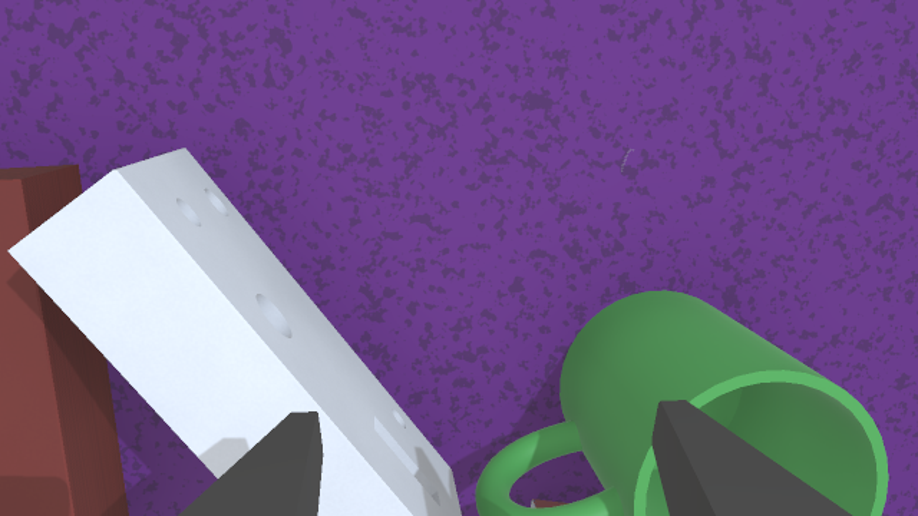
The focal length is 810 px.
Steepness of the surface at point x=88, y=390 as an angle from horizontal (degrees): 90°
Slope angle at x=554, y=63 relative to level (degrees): 0°
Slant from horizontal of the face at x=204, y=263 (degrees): 89°
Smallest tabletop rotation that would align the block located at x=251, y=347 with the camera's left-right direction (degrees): 54°
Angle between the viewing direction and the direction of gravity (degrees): 13°
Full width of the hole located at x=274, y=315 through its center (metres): 0.014 m
